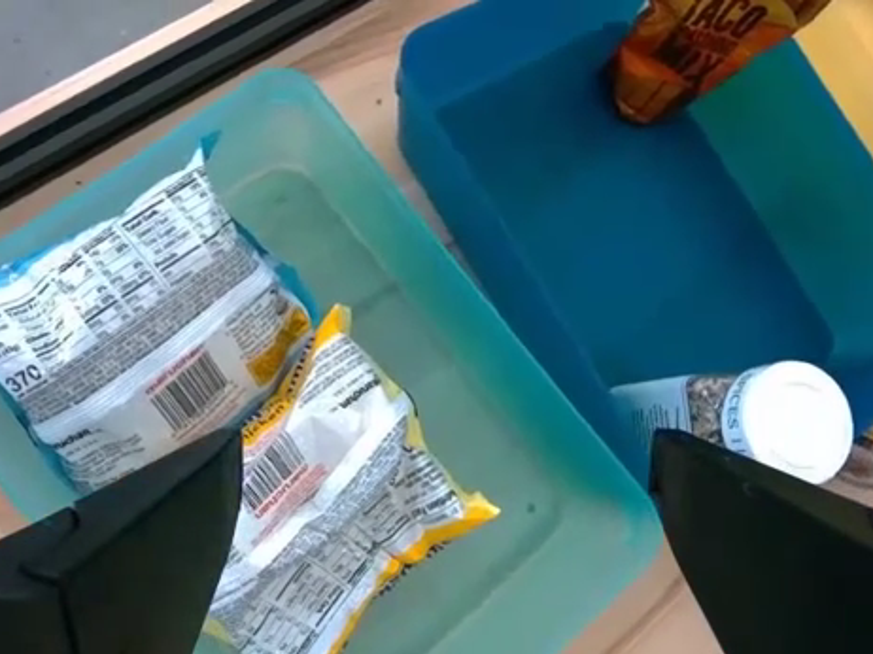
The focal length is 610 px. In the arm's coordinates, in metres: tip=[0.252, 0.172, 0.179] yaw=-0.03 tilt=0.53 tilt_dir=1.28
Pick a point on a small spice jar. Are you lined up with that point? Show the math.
Small spice jar: at (771, 413)
Where the gripper would land: (372, 451)
Gap right in the image ≈ 0.136 m
Gap up in the image ≈ 0.013 m
Image right, in the arm's axes = (cos(yaw), sin(yaw)) = (cos(-0.03), sin(-0.03)) = (1.000, -0.030)
Image up, in the arm's axes = (-sin(yaw), cos(yaw)) = (0.030, 1.000)
Move = gap right · image right + gap up · image up = 0.136 · (1.000, -0.030) + 0.013 · (0.030, 1.000) = (0.136, 0.009) m
Goal = tip + move = (0.252, 0.172) + (0.136, 0.009) = (0.388, 0.181) m
Length of the move = √(0.136² + 0.009²) = 0.136 m
Lined up (within 0.02 m)? 0.136 ≥ 0.02, so no
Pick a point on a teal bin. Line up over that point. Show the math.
Teal bin: at (497, 602)
Where the gripper would land: (372, 451)
Gap right in the image ≈ 0.068 m
Gap up in the image ≈ -0.072 m
Image right, in the arm's axes = (cos(yaw), sin(yaw)) = (cos(-0.03), sin(-0.03)) = (1.000, -0.030)
Image up, in the arm's axes = (-sin(yaw), cos(yaw)) = (0.030, 1.000)
Move = gap right · image right + gap up · image up = 0.068 · (1.000, -0.030) + (-0.072) · (0.030, 1.000) = (0.066, -0.074) m
Goal = tip + move = (0.252, 0.172) + (0.066, -0.074) = (0.318, 0.098) m
Length of the move = √(0.066² + (-0.074)²) = 0.099 m
Already lined up (within 0.02 m)? 0.099 ≥ 0.02, so no
